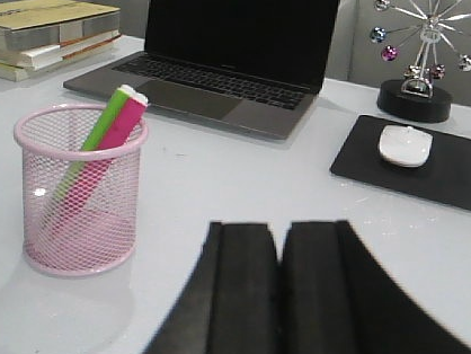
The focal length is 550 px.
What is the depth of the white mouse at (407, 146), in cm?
61.7
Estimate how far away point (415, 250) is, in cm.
48.1
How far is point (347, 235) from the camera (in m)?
0.111
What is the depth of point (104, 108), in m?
0.422
